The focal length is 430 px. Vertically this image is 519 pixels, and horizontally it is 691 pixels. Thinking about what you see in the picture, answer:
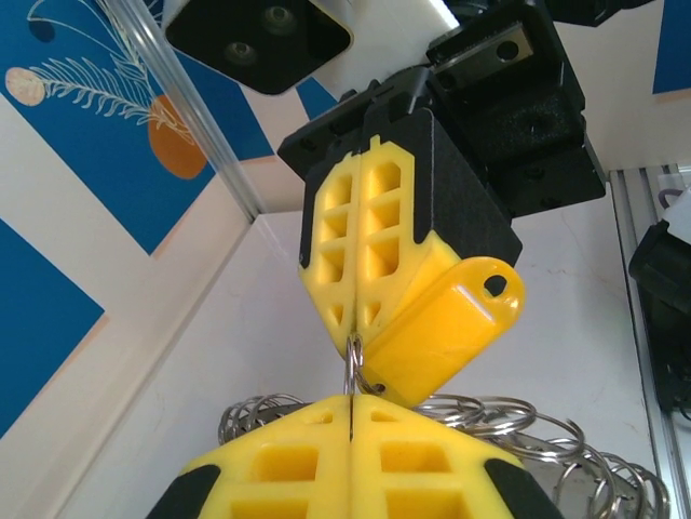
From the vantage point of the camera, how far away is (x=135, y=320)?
0.741 m

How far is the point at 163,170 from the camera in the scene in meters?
0.800

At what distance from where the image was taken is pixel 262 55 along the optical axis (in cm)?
13.2

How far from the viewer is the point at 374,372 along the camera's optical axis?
10.8cm

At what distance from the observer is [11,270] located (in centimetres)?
57.2

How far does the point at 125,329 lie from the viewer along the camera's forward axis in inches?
28.50

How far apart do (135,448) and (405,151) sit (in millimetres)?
690

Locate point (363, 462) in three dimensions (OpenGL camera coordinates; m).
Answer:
(0.003, -0.031, -0.064)

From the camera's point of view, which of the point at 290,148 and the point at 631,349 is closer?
the point at 290,148

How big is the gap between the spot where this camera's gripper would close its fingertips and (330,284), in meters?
0.041

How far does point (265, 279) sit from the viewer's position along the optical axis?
813 millimetres

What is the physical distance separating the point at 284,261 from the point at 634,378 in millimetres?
589

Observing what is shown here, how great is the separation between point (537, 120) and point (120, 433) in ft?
2.456

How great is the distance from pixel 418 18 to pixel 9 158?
0.659m

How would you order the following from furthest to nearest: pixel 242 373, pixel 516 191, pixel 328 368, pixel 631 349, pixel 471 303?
pixel 242 373 → pixel 328 368 → pixel 631 349 → pixel 516 191 → pixel 471 303

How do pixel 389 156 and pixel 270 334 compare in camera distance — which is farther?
pixel 270 334

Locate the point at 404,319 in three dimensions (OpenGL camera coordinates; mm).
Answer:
(14, -14, -102)

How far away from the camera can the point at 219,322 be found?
0.769m

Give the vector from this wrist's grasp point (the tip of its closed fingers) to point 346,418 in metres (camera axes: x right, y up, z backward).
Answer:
(-0.002, 0.005, 0.015)

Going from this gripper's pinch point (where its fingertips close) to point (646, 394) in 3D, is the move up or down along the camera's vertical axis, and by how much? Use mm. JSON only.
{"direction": "down", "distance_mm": 108}

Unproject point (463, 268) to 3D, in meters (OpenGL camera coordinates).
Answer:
(0.027, -0.002, -0.098)

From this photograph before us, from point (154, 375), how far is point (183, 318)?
13.2 cm

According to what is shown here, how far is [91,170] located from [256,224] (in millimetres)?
359

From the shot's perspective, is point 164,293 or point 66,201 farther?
point 164,293

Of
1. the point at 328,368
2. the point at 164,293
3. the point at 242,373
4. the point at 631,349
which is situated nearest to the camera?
the point at 631,349

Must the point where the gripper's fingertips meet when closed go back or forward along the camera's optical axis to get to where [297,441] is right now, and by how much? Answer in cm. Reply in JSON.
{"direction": "back", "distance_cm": 2.2}

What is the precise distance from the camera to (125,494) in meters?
0.581
